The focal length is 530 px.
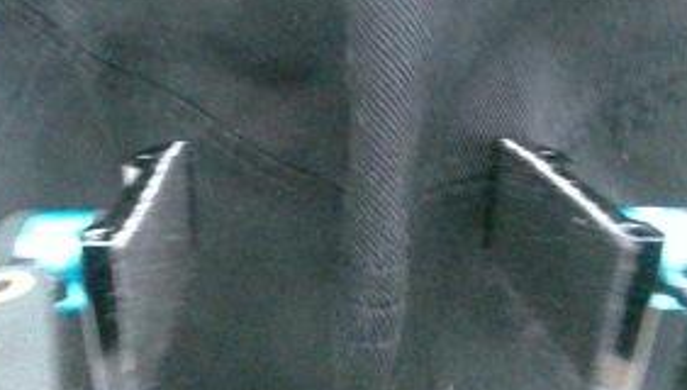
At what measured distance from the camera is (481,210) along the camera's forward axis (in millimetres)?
90

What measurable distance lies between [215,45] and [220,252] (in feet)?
0.132

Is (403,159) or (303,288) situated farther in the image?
(303,288)

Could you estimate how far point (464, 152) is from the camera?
0.085 m

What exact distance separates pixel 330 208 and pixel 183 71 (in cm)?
4.0

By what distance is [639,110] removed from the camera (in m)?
0.110

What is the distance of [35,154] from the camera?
0.354 feet

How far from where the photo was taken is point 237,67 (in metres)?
0.100

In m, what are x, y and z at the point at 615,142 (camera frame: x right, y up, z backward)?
(0.051, 0.010, -0.106)

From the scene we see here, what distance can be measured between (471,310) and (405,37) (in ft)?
0.169

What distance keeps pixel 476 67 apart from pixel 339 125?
0.028 m

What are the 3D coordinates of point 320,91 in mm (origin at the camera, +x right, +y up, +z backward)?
(-5, 20, -101)

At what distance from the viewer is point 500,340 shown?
0.104m

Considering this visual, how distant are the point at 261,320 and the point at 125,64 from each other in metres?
0.060

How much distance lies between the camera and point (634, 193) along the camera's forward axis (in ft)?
0.332

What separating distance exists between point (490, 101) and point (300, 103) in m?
0.035

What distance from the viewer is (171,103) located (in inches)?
4.09

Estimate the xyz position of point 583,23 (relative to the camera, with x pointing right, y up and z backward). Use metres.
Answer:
(0.043, 0.032, -0.099)

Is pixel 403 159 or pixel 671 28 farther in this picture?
pixel 671 28

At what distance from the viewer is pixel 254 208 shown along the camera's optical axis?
0.106 metres

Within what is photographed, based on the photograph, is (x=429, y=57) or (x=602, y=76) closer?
(x=429, y=57)
